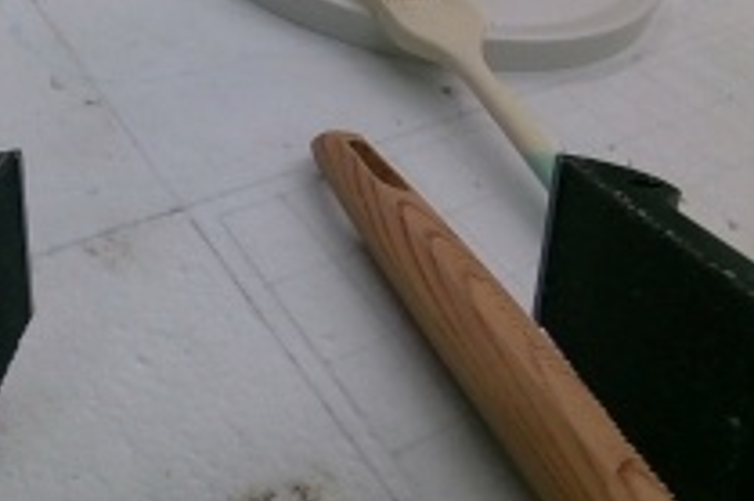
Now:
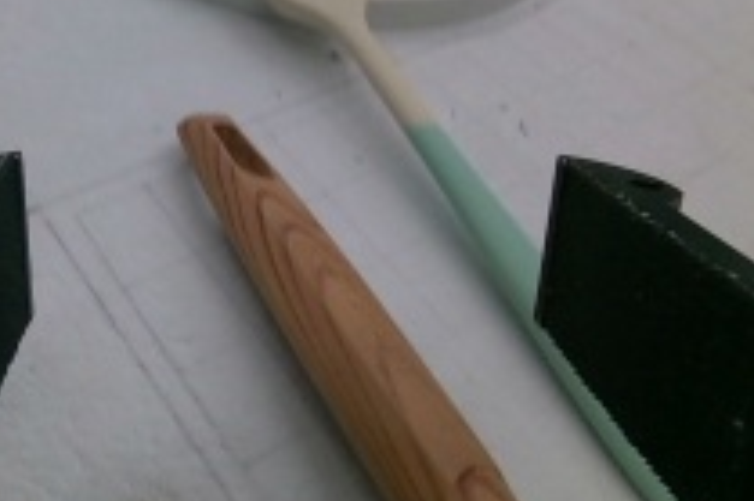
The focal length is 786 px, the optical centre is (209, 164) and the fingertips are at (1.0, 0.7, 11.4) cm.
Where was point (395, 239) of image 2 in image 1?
[519, 258]
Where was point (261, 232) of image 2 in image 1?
[404, 237]
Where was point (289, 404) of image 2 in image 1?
[433, 399]
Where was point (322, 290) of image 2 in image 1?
[470, 292]
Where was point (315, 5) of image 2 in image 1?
[434, 39]
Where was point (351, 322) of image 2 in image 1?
[500, 322]
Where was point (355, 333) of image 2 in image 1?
[505, 332]
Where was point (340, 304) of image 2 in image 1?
[488, 306]
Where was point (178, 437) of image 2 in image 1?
[329, 424]
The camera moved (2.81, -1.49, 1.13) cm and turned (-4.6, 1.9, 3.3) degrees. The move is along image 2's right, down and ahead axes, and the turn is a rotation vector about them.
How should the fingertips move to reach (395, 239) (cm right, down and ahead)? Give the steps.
Match in image 1: (519, 258)
Lens distortion: small
Without the rotation = (519, 258) rotated by (4.6, -1.9, -3.3) degrees = (491, 177)
Shift in x = 491 - 395 = 96 px
Pixels from centre = 491 - 209 = 282 px
Depth = (focal length * move right - pixels from centre * move ahead) / shift = (786 * 2.81 - 282 * 1.13) / 96 = (2208.66 - 318.66) / 96 = 1890 / 96 = 19.7 cm
Right of the camera = (x - centre x) * depth / focal length = (395 - 209) * 19.7 / 786 = 4.7 cm
Down from the camera = (y - centre y) * depth / focal length = (239 - 164) * 19.7 / 786 = 1.9 cm
Offset = (right, down, depth) - fingertips = (4.7, 1.9, 19.7) - (1.0, 0.7, 11.4) = (3.7, 1.2, 8.3) cm
If I closed now, would that point be between the fingertips? no
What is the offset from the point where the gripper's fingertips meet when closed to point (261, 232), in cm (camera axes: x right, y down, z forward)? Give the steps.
Match in image 1: (404, 237)
Lens distortion: small
Without the rotation = (404, 237) rotated by (4.6, -1.9, -3.3) degrees = (378, 163)
Shift in x = 378 - 261 = 117 px
Pixels from centre = 378 - 209 = 169 px
Depth = (focal length * move right - pixels from centre * move ahead) / shift = (786 * 2.81 - 169 * 1.13) / 117 = (2208.66 - 190.97) / 117 = 2017.69 / 117 = 17.2 cm
Right of the camera = (x - centre x) * depth / focal length = (261 - 209) * 17.2 / 786 = 1.1 cm
Down from the camera = (y - centre y) * depth / focal length = (232 - 164) * 17.2 / 786 = 1.5 cm
Offset = (right, down, depth) - fingertips = (1.1, 1.5, 17.2) - (1.0, 0.7, 11.4) = (0.1, 0.8, 5.8) cm
If I closed now, would that point be between the fingertips? no
